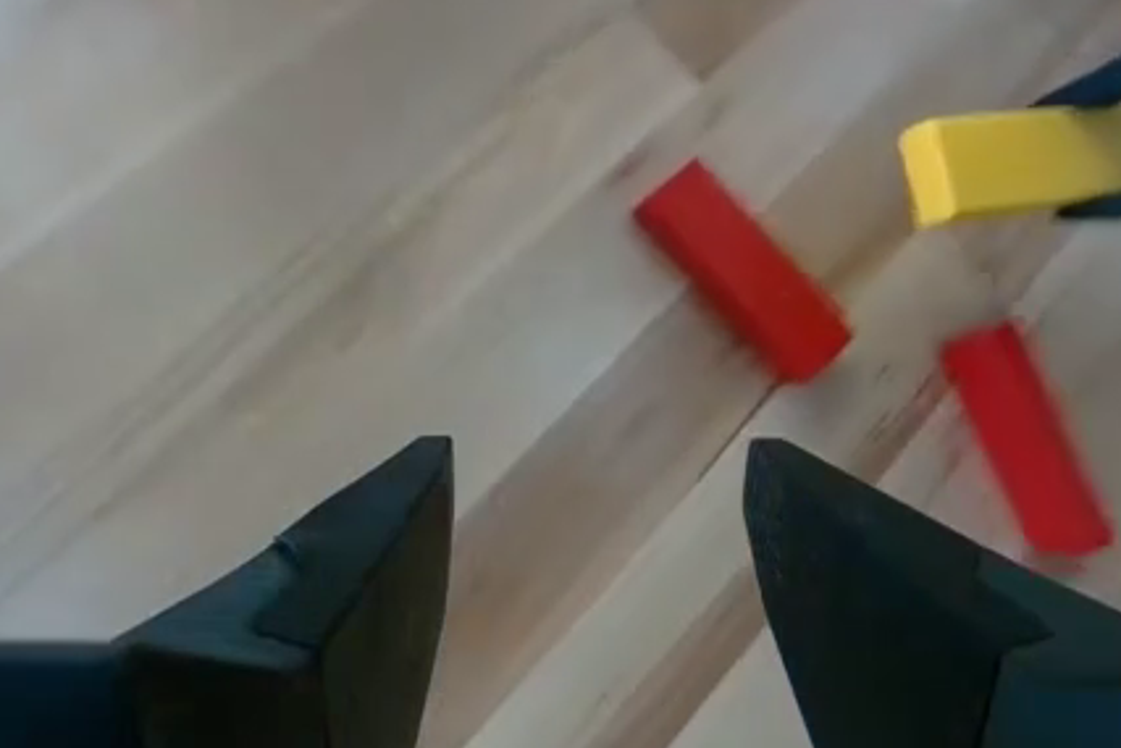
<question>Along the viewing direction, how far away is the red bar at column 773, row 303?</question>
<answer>263 millimetres</answer>
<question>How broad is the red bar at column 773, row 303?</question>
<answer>27 millimetres</answer>
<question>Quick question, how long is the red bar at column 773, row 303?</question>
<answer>75 millimetres</answer>
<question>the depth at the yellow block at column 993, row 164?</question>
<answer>244 millimetres</answer>
